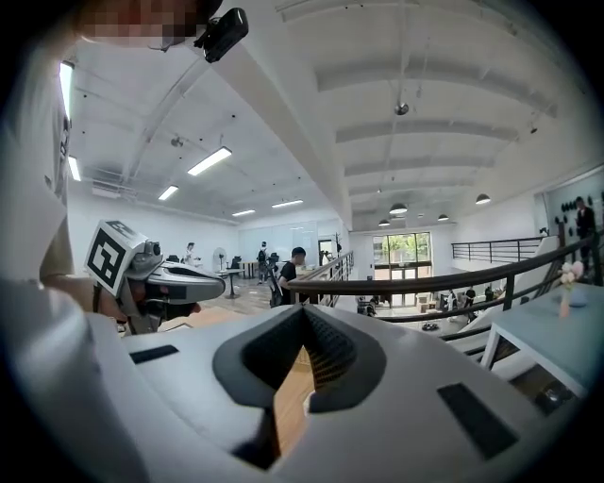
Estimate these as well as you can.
From the camera's viewpoint, the farther of pixel 375,187 and pixel 262,116 is pixel 375,187.
Pixel 211,139 and pixel 186,198 sit about 4.04 m from each other.
The camera is separated from pixel 298,212 by 6.56 m.
For pixel 211,139 versus pixel 219,282, closer to the camera is pixel 219,282.
From the viewpoint of this photo, pixel 186,198 is 5.19 m away.
In this image, the depth of pixel 292,113 is roughly 0.84 m.
The segment joining pixel 298,212 and pixel 292,113 has a length of 5.72 m.
